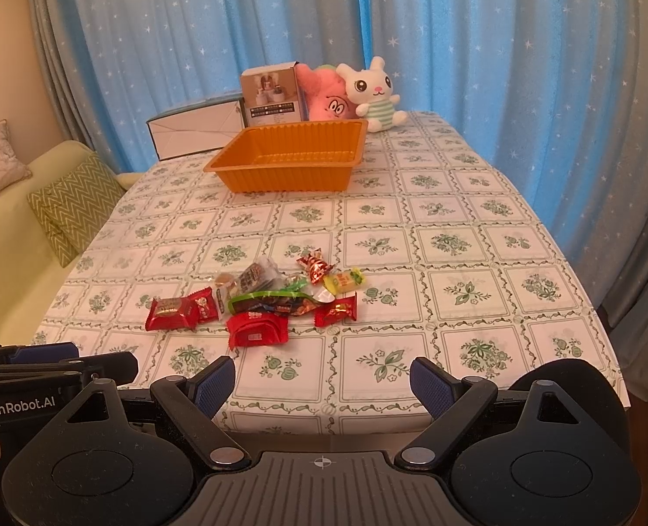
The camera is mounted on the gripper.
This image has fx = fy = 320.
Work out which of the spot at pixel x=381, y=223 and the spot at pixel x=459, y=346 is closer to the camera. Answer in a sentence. The spot at pixel x=459, y=346 is closest.
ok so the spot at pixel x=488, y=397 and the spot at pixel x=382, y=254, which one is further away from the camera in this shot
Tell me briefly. The spot at pixel x=382, y=254, I'd say.
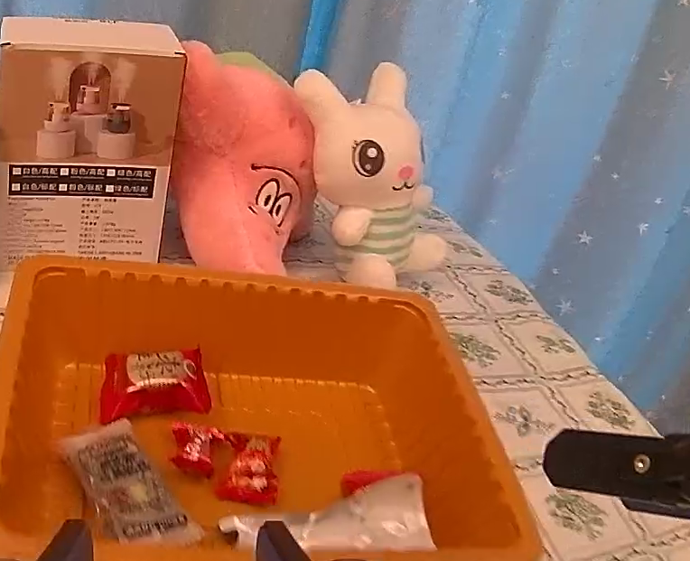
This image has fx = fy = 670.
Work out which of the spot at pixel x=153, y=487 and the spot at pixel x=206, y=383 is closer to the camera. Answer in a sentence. The spot at pixel x=153, y=487 is closest.
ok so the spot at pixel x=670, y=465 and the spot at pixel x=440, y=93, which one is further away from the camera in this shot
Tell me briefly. The spot at pixel x=440, y=93, I'd say.
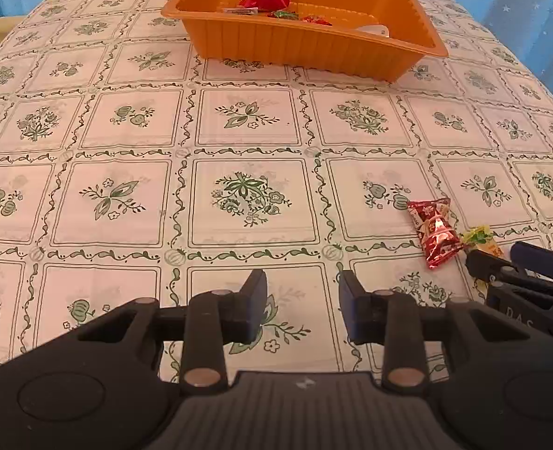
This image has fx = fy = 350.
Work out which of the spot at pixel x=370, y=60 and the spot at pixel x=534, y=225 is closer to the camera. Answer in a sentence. The spot at pixel x=534, y=225 is closest.
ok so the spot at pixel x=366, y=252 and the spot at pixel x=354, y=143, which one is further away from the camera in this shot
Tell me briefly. The spot at pixel x=354, y=143, I'd say.
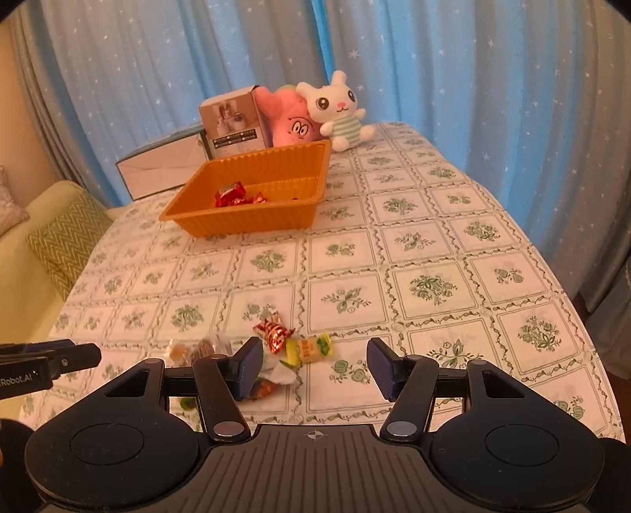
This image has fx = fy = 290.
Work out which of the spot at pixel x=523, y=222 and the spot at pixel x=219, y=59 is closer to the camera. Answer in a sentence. The spot at pixel x=219, y=59 is closest.
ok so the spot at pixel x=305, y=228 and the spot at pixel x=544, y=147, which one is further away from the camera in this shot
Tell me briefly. The spot at pixel x=544, y=147, I'd say.
